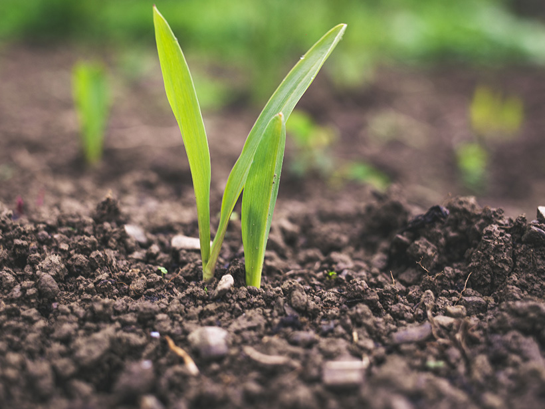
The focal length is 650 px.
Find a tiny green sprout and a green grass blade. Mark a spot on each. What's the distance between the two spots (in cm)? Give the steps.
Tiny green sprout: at (252, 152), depth ~ 19.3 cm
Green grass blade: at (187, 122), depth ~ 19.3 cm
Difference across the image ~ 2.1 cm
Depth difference = 19.3 - 19.3 = 0.0 cm
Straight-line distance = sqrt(difference across the image**2 + depth difference**2) = sqrt(2.1**2 + 0.0**2) = 2.1 cm
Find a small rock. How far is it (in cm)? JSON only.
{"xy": [270, 358], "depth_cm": 17.8}
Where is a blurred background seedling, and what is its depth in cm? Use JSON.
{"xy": [92, 108], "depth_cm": 30.1}
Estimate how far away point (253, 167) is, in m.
0.19
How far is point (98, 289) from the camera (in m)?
0.20
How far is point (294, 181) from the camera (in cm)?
34.6
